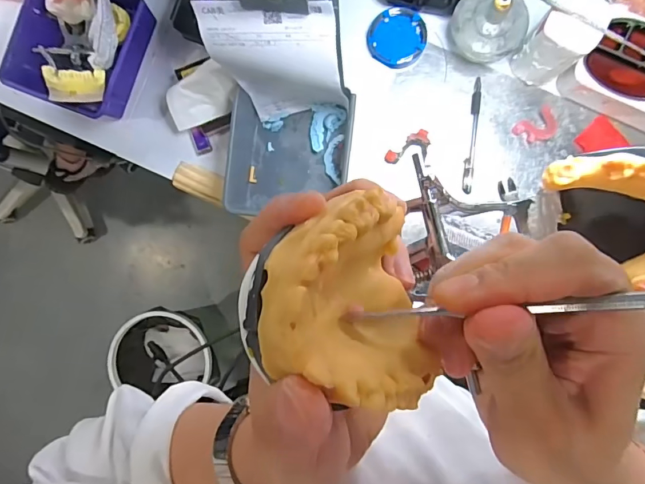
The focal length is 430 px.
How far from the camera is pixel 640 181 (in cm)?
17.3

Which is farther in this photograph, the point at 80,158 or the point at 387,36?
the point at 80,158

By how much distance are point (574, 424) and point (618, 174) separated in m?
0.104

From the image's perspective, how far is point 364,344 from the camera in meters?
0.146

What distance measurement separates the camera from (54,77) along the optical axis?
1.787 ft

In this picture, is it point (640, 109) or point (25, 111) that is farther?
point (25, 111)

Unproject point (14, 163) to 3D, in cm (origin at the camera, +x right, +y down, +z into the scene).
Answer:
(-90.4, -23.3, 128.1)

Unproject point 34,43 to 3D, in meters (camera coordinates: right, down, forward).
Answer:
(-0.394, -0.272, 0.591)

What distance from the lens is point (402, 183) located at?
0.587 meters

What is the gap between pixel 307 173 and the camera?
1.963ft

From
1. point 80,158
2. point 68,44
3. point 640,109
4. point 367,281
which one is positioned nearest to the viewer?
point 367,281

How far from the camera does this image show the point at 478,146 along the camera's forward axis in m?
0.580

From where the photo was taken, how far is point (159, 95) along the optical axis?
632mm

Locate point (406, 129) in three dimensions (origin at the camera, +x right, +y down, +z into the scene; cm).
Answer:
(11.6, -15.5, 58.2)

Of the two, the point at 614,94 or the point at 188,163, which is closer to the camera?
the point at 614,94

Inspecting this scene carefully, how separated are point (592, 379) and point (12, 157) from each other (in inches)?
60.88

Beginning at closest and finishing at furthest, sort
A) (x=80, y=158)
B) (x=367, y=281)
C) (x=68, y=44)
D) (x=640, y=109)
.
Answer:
(x=367, y=281) < (x=640, y=109) < (x=68, y=44) < (x=80, y=158)

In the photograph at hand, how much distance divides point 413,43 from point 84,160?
1041 millimetres

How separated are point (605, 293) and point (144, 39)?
66.9cm

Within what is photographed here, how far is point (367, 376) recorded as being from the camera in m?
0.130

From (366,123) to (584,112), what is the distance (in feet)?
0.966

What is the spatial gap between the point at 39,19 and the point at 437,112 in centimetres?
55.9

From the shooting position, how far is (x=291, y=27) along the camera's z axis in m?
0.435
